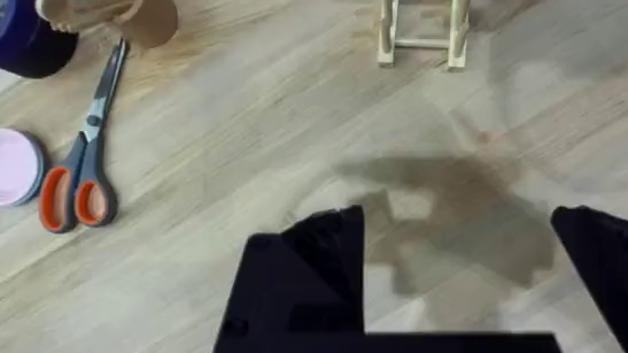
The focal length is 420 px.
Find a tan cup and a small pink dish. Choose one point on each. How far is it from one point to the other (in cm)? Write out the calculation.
Tan cup: pixel (146, 24), depth ≈ 40.5 cm
Small pink dish: pixel (21, 152), depth ≈ 43.3 cm
Difference in the image plane ≈ 18.9 cm
Depth difference = 43.3 - 40.5 = 2.8 cm
Total distance = √(difference in the image plane² + depth difference²) = √(18.9² + 2.8²) = 19.1 cm
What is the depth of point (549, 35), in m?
0.404
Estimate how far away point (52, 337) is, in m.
0.429
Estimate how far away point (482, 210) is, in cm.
39.9
